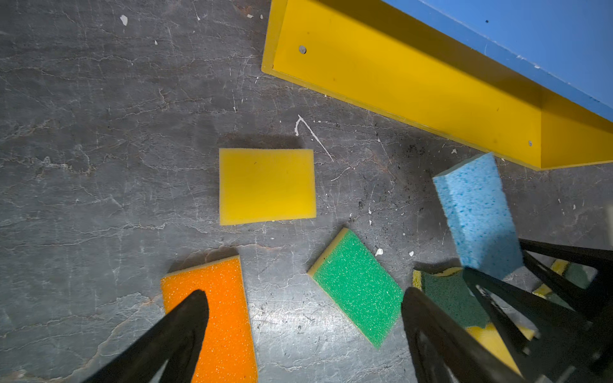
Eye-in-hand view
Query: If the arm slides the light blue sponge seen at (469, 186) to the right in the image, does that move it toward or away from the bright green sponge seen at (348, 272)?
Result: away from
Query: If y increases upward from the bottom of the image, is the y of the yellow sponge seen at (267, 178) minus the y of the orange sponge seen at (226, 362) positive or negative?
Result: positive
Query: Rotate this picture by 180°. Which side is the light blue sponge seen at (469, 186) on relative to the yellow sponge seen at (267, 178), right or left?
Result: left
